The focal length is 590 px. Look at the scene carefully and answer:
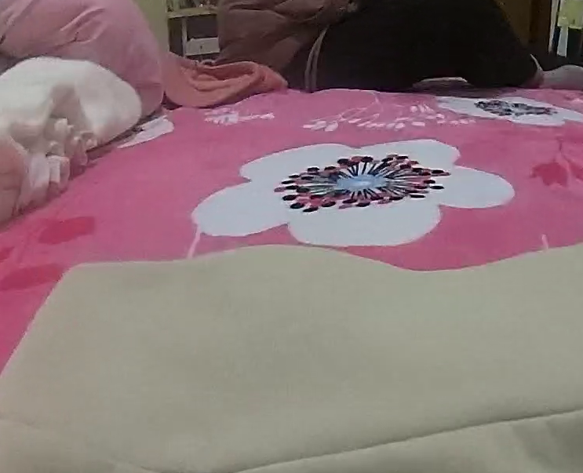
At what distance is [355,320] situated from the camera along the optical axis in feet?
0.576

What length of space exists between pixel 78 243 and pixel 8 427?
270 millimetres

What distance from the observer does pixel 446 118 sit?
2.237 feet

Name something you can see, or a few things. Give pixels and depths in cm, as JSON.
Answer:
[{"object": "pink bedspread", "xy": [124, 227], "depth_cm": 41.6}, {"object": "beige garment", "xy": [398, 369], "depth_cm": 15.8}]

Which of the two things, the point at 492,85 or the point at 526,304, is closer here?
the point at 526,304

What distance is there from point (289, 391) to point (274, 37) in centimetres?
93.0

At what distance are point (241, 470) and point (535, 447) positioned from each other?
0.249ft

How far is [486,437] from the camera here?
135 mm

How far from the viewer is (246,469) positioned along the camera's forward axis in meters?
0.139

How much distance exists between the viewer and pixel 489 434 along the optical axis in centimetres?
13.6

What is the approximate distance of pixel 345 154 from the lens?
0.541 metres

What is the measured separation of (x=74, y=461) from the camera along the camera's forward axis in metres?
0.136

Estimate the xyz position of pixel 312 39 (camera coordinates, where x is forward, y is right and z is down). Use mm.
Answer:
(989, 26, -347)

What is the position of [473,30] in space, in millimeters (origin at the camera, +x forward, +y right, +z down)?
(894, 281, -351)

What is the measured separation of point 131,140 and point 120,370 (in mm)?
559

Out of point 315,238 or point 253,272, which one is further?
point 315,238

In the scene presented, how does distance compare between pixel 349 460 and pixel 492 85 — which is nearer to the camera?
pixel 349 460

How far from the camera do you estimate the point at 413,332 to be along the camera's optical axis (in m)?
0.170
